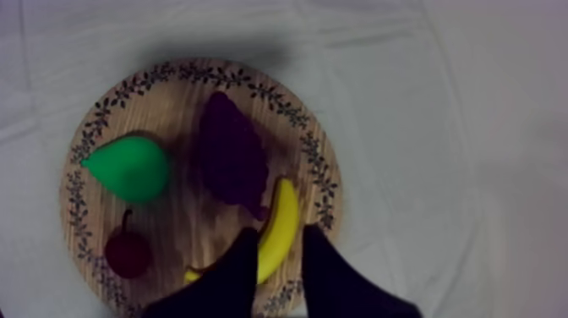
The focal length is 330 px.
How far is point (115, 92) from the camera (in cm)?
29.4
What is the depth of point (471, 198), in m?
0.44
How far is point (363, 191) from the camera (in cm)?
38.3
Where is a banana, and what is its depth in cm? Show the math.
Pixel: (284, 207)
Opposite edges: (264, 281), (293, 188)
Size in the image = sqrt((293 - 264)**2 + (281 - 188)**2) = 97 px
Real size ~ 9.9 cm
Depth = focal length * real size / size in the image = 330 * 9.9 / 97 = 33.7 cm
